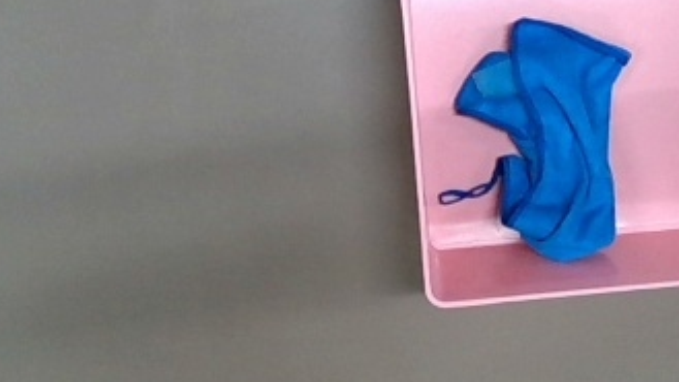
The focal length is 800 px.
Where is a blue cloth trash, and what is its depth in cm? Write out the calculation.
Pixel: (543, 91)
Edges: (523, 238), (558, 26)
Apparent size = √((558 - 523)² + (238 - 26)²) = 215 px
True size ≈ 16.5 cm
Depth = focal length × true size / apparent size = 800 × 16.5 / 215 = 61.4 cm
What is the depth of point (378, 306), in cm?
66.7
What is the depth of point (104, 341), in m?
0.67
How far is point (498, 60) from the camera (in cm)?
62.2
